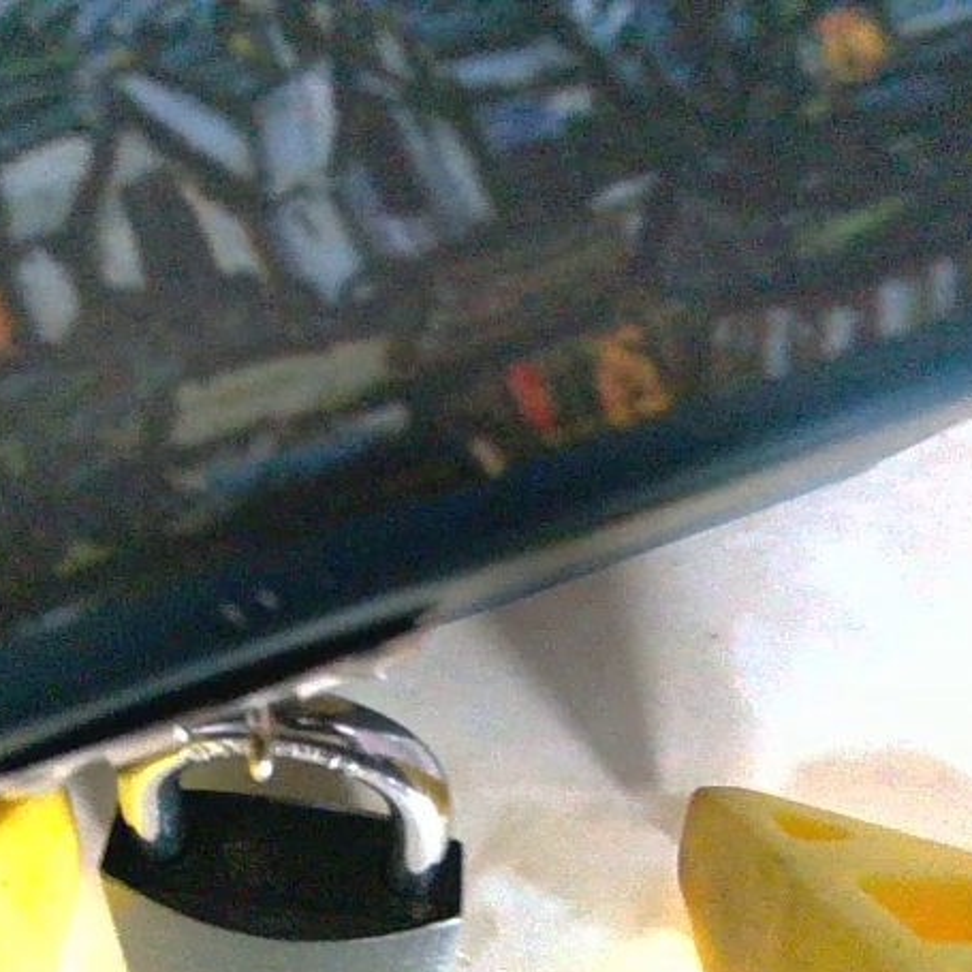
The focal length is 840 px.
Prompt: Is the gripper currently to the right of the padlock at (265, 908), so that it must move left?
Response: Yes.

